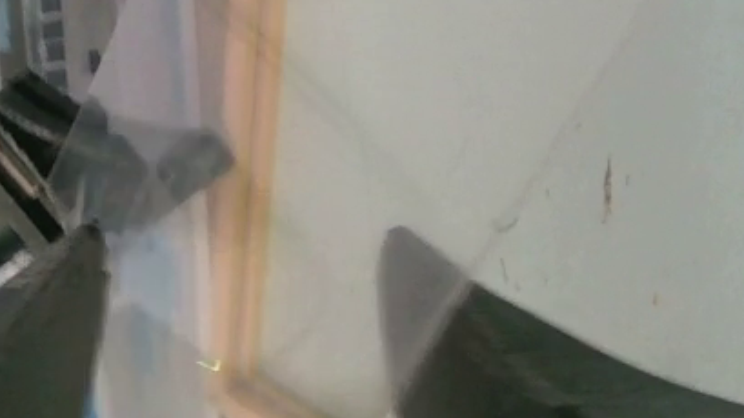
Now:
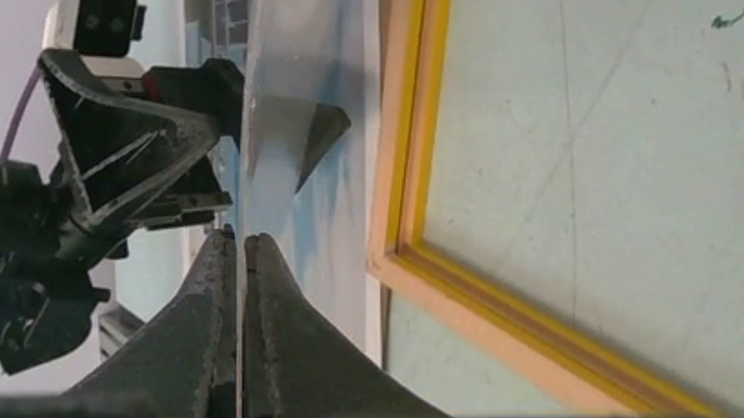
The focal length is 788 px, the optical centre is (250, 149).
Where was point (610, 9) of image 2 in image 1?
[410, 196]
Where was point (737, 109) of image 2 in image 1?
[513, 298]
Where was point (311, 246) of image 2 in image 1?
[149, 366]
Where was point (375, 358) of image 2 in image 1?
out of view
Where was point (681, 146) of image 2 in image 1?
hidden
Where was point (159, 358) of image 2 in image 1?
on the gripper
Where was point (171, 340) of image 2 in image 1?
on the gripper
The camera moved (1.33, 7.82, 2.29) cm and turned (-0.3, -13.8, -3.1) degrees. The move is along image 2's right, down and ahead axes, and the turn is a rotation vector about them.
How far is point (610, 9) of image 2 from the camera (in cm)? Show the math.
Match in image 1: (410, 196)
Lens distortion: small
With the camera's turn undone = (410, 196) rotated by (0.3, 13.8, 3.1) degrees = (619, 210)
Parallax in y = 210 − 9 = 201 px
Pixels from centre = 210 − 149 = 61 px
Depth = (focal length × move down − pixels from centre × move ahead) ÷ parallax = (788 × 7.82 − 61 × 2.29) ÷ 201 = (6162.16 − 139.69) ÷ 201 = 6022.47 ÷ 201 = 30.0 cm
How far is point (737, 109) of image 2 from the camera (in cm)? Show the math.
Match in image 1: (513, 298)
Lens distortion: small
With the camera's turn undone = (513, 298) rotated by (0.3, 13.8, 3.1) degrees = (737, 333)
Parallax in y = 333 − 109 = 224 px
Pixels from centre = 333 − 149 = 184 px
Depth = (focal length × move down − pixels from centre × move ahead) ÷ parallax = (788 × 7.82 − 184 × 2.29) ÷ 224 = (6162.16 − 421.36) ÷ 224 = 5740.8 ÷ 224 = 25.6 cm
